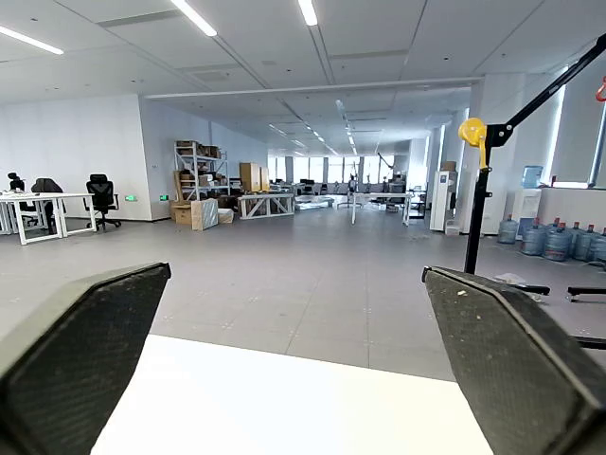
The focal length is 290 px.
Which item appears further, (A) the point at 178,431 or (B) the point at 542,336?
(A) the point at 178,431

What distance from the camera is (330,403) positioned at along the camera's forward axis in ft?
1.26

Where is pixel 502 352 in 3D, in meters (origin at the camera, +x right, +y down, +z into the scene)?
(0.044, 0.023, 0.063)

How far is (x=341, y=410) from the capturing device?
0.37 metres

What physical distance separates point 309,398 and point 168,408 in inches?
7.27

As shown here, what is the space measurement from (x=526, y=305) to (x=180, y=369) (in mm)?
491

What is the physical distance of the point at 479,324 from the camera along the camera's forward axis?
7.1cm

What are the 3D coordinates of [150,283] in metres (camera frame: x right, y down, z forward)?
(-0.048, 0.011, 0.090)

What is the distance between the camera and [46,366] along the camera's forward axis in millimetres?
67

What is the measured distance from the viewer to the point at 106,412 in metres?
0.08

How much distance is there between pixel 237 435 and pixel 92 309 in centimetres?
34.0

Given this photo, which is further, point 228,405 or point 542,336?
point 228,405

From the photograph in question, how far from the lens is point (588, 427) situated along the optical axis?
4.6 centimetres

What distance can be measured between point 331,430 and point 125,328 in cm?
33.9

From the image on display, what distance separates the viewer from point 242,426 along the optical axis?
35.0 centimetres

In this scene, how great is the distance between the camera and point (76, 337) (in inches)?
2.64

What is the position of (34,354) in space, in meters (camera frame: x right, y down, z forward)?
(-0.062, 0.025, 0.066)

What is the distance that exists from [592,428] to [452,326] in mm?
38

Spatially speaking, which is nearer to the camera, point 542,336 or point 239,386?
point 542,336

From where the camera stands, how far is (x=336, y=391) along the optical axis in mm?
404

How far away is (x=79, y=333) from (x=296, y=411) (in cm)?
36.2
